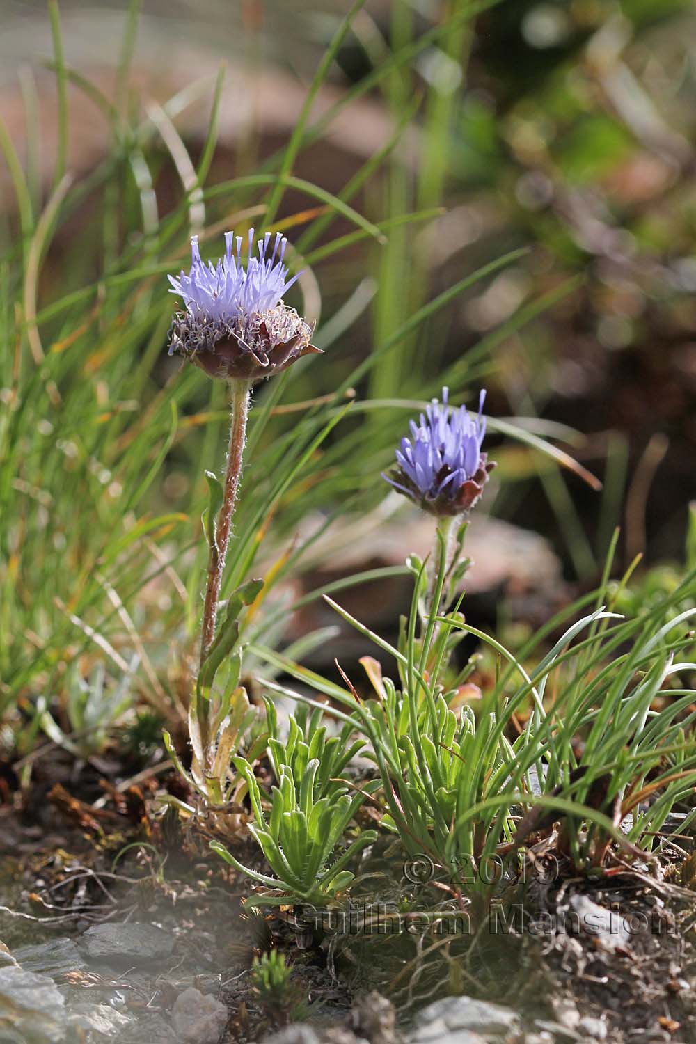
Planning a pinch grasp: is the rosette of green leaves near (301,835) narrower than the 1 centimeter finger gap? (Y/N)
N
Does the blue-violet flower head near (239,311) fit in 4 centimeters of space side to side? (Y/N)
Y
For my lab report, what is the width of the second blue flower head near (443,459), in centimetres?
1.2 centimeters
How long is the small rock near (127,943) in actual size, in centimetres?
1.2 centimeters
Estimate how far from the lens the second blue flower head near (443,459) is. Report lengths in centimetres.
20.5 centimeters
